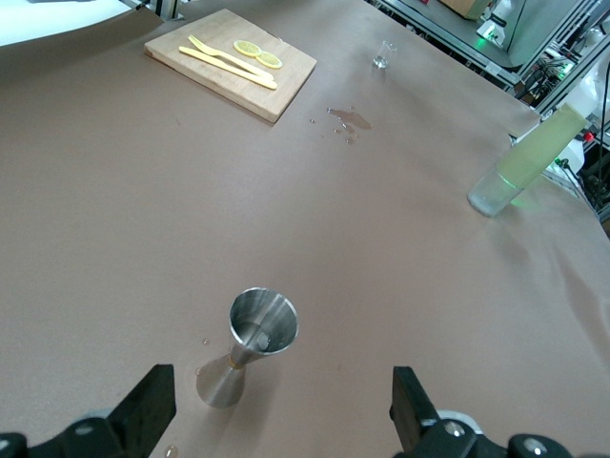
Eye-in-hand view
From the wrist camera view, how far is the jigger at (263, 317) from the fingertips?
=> 101 mm
